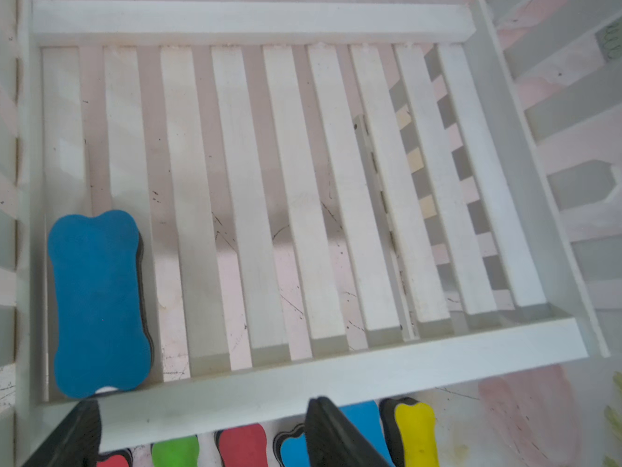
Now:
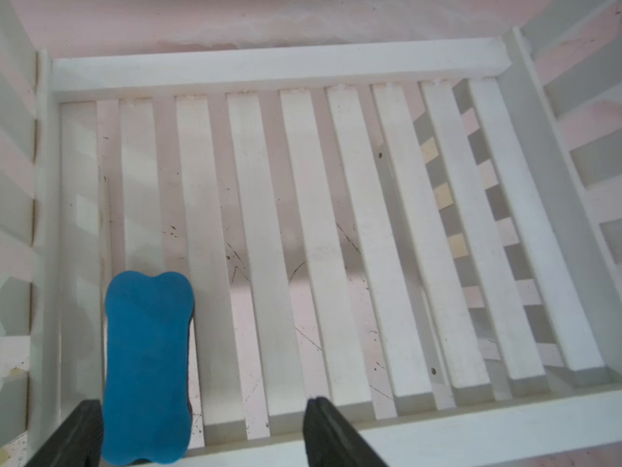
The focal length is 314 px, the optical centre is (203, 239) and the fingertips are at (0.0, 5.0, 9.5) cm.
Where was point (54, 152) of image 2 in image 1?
[36, 95]
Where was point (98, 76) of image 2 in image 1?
[81, 20]
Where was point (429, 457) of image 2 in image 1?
[393, 378]
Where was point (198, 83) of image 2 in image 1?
[183, 32]
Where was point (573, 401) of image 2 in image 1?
[519, 330]
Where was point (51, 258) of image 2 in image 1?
[36, 198]
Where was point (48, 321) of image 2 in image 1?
[34, 259]
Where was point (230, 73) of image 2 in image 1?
[215, 24]
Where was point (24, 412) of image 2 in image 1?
[12, 343]
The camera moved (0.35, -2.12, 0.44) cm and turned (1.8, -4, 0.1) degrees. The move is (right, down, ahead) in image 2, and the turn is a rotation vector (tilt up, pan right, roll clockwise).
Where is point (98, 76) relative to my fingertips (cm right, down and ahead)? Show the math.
In image 1: (81, 20)
Lens distortion: small, but non-square pixels can throw off triangulation
Depth by eye: about 17.1 cm
Right of the camera: about -5.7 cm
Down from the camera: about -8.3 cm
From the fingertips = (right, down, depth) - fingertips = (-5.7, -8.3, 17.1) - (0.0, 5.0, 9.5) = (-5.7, -13.3, 7.6) cm
Between the fingers? no
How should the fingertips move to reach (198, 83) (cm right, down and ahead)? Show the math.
In image 1: (183, 32)
Lens distortion: small, but non-square pixels can throw off triangulation
Depth by eye: about 17.5 cm
Right of the camera: about -0.3 cm
Down from the camera: about -8.1 cm
From the fingertips = (right, down, depth) - fingertips = (-0.3, -8.1, 17.5) - (0.0, 5.0, 9.5) = (-0.3, -13.1, 8.0) cm
Between the fingers? no
